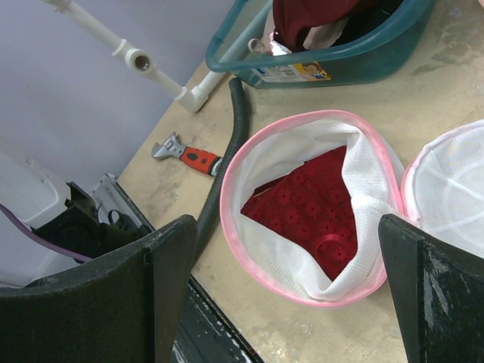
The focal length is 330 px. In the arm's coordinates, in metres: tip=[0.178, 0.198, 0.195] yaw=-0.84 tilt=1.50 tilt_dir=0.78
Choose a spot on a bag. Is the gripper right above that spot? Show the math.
Bag: pixel (302, 136)
Spot straight below the gripper: (413, 306)
Offset right in the image ≈ -0.047 m
Offset up in the image ≈ 0.143 m
Image right, in the arm's axes = (cos(yaw), sin(yaw)) = (cos(-0.84), sin(-0.84)) = (0.667, -0.745)
Image up, in the arm's axes = (-sin(yaw), cos(yaw)) = (0.745, 0.667)
Move = offset right · image right + offset up · image up = -0.047 · (0.667, -0.745) + 0.143 · (0.745, 0.667) = (0.075, 0.130) m
Target = tip + move = (0.178, 0.198) + (0.075, 0.130) = (0.253, 0.328) m
Distance to move = √(0.075² + 0.130²) = 0.150 m
Lined up (within 0.02 m)? 0.150 ≥ 0.02, so no
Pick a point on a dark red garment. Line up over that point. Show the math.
Dark red garment: pixel (299, 204)
Spot straight below the gripper: (413, 306)
Offset right in the image ≈ -0.074 m
Offset up in the image ≈ 0.096 m
Image right, in the arm's axes = (cos(yaw), sin(yaw)) = (cos(-0.84), sin(-0.84)) = (0.667, -0.745)
Image up, in the arm's axes = (-sin(yaw), cos(yaw)) = (0.745, 0.667)
Move = offset right · image right + offset up · image up = -0.074 · (0.667, -0.745) + 0.096 · (0.745, 0.667) = (0.022, 0.119) m
Target = tip + move = (0.178, 0.198) + (0.022, 0.119) = (0.200, 0.317) m
Distance to move = √(0.022² + 0.119²) = 0.121 m
Lined up already (within 0.02 m)? 0.121 ≥ 0.02, so no
